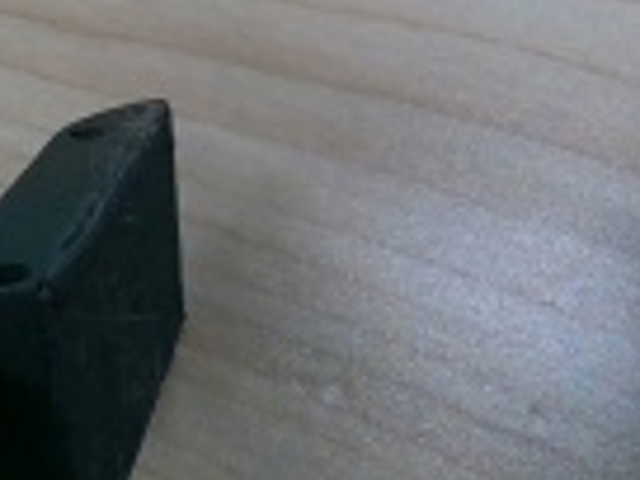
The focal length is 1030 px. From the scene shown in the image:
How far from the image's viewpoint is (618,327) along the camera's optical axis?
0.106 metres

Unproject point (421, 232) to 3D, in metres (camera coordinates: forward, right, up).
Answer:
(0.111, 0.011, 0.001)

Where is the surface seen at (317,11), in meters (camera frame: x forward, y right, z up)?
(0.123, 0.000, 0.028)

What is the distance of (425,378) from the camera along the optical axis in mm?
104

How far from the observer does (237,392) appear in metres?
0.105

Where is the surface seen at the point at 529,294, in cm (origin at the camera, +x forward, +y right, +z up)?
(10.7, 2.2, -0.6)

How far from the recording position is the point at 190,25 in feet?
0.404

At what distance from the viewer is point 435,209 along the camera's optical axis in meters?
0.112

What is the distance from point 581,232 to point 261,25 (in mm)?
45

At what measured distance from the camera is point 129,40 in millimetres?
123

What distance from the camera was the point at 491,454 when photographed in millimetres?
101

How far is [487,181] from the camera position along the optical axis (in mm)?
113

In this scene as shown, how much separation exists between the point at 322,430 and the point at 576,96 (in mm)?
48

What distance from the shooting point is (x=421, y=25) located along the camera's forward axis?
12.2 cm

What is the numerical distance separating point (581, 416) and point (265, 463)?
0.103 ft
